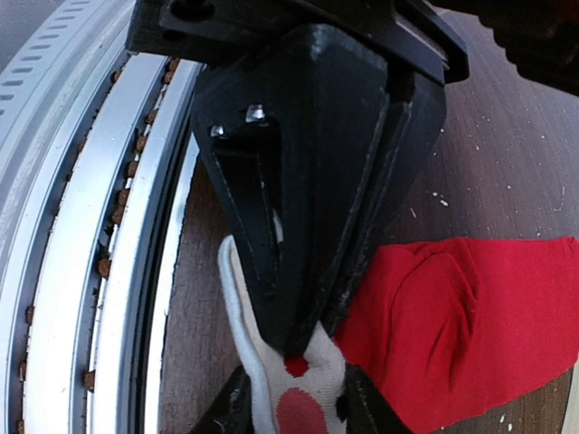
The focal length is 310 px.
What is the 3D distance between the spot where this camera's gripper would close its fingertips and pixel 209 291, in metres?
0.04

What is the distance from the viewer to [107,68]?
13.4cm

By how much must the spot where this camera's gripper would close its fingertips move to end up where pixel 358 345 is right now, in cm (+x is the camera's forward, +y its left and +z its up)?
(0.9, -2.2, 0.8)

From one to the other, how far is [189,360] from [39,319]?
61 millimetres

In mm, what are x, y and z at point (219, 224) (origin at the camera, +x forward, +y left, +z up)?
(117, 29, -4)

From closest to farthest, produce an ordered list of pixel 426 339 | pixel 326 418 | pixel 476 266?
pixel 326 418 → pixel 426 339 → pixel 476 266

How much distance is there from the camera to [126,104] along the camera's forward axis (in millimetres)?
128

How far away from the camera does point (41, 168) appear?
0.10 metres

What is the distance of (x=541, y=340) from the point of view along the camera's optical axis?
0.393 ft

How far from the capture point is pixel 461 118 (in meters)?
0.19

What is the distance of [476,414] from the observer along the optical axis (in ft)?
0.33

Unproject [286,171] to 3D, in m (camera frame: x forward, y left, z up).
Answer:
(0.062, 0.002, 0.009)

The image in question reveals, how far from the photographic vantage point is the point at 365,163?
63mm

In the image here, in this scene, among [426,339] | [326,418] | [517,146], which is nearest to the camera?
[326,418]

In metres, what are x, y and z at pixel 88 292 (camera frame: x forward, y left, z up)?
(0.093, 0.076, -0.029)

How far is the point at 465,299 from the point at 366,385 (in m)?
0.07

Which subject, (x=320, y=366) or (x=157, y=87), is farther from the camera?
(x=157, y=87)

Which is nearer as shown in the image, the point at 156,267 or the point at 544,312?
the point at 156,267

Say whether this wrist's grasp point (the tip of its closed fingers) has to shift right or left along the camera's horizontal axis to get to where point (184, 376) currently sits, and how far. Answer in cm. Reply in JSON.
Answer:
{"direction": "left", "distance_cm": 3.9}

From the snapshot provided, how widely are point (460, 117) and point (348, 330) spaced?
16.9 cm

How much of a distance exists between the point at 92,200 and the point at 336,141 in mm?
102

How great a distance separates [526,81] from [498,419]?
36.1 cm

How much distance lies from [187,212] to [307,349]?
69 mm

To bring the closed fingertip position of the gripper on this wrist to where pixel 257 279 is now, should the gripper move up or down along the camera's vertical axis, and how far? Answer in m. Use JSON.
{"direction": "up", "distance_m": 0.037}

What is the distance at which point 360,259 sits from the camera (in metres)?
0.07

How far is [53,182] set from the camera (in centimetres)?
10.4

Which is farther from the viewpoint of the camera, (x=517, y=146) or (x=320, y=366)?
(x=517, y=146)
